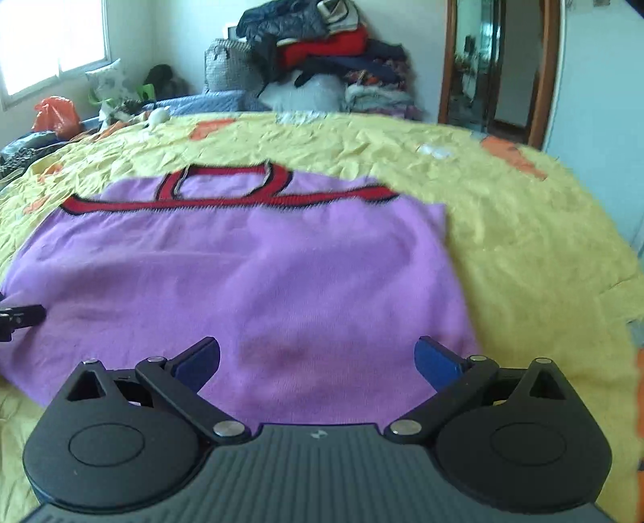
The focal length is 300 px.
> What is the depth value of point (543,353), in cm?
14.7 cm
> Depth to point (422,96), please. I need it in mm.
1882 mm
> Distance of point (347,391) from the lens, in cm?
14.3 cm
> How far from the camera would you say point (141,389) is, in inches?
3.0 in
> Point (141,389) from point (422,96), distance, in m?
2.395 m
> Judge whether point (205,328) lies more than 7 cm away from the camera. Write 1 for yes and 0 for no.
1
